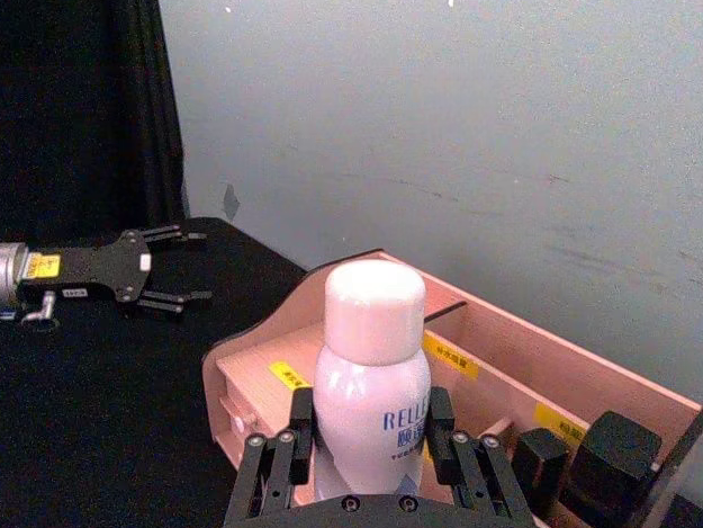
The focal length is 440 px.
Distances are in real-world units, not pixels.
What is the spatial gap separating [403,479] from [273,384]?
0.655 ft

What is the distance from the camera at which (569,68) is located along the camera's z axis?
34.5 centimetres

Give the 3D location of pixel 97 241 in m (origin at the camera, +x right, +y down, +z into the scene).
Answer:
(-0.471, -0.042, 0.813)

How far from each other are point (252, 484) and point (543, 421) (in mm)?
206

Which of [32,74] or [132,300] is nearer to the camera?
[132,300]

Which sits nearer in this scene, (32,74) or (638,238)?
(638,238)

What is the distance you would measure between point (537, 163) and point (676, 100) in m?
0.107

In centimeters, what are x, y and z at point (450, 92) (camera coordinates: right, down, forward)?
(9.7, -16.7, 43.2)

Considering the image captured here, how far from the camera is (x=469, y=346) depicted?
0.366m

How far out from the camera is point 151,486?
13.38 inches

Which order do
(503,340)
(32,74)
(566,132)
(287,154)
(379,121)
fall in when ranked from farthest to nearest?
(32,74), (287,154), (379,121), (566,132), (503,340)

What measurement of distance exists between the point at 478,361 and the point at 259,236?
0.585m

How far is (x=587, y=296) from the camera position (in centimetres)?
38.2

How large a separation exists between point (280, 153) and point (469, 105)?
1.138ft

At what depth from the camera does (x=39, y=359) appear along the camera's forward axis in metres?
0.470

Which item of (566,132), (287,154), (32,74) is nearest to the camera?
(566,132)

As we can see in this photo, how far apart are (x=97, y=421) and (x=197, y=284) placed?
10.83 inches

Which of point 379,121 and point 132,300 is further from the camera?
point 379,121

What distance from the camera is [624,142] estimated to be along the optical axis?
331 mm

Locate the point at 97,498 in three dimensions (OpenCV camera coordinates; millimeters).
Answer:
(-191, 176, 329)

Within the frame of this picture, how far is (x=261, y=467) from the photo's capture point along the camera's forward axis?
129 mm

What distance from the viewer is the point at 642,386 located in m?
0.265

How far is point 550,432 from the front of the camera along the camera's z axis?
244 millimetres
